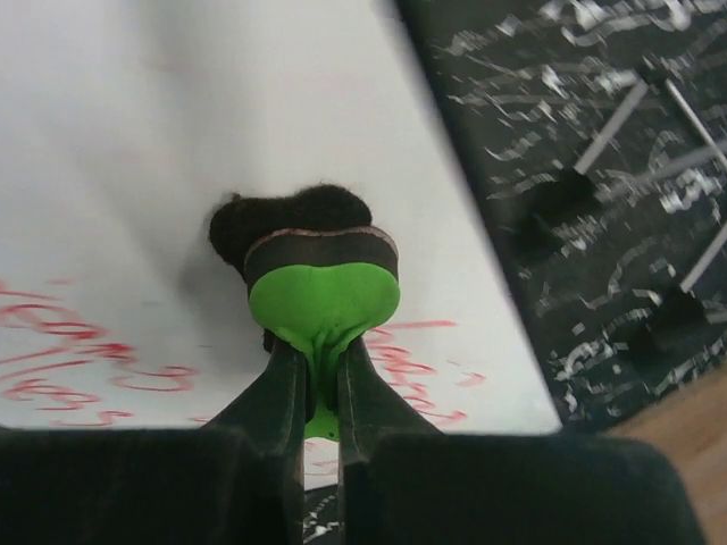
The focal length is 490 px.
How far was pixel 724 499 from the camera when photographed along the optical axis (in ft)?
1.582

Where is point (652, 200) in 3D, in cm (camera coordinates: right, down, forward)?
(21.9, -5.5, 38.8)

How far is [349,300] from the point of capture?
112mm

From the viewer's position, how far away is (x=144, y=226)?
11.1 centimetres

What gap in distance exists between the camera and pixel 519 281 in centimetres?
36.2

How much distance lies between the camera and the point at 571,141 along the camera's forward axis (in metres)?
0.351

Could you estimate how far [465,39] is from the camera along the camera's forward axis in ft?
1.012

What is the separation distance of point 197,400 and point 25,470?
0.513 ft

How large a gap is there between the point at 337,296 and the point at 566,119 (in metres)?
0.296

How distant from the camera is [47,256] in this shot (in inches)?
4.55

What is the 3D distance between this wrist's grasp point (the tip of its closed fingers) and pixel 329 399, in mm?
33

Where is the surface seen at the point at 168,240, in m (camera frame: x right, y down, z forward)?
(-0.047, -0.008, 0.115)

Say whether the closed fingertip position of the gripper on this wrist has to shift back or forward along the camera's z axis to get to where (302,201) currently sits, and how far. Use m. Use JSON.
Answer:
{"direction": "back", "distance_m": 0.038}

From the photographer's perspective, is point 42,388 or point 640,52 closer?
point 42,388

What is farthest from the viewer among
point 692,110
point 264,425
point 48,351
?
point 692,110

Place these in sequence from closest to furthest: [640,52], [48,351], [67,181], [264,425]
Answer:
[264,425] < [67,181] < [48,351] < [640,52]

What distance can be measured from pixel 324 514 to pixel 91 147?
32.2cm

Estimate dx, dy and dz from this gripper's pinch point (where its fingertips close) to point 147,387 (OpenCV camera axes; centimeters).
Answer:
(-5.9, 2.2, 2.1)

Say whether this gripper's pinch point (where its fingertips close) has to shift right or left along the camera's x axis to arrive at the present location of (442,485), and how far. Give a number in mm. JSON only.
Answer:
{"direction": "right", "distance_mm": 23}

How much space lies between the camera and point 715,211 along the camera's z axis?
16.23 inches

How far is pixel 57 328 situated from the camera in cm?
13.8

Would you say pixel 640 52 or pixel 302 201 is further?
pixel 640 52

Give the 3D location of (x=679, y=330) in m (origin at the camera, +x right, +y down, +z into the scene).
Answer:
(0.244, 0.045, 0.394)

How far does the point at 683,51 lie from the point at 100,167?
41.3cm

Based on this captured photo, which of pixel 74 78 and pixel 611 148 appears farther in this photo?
pixel 611 148

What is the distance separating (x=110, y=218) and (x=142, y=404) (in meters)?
0.097

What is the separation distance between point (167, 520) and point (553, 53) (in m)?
0.367
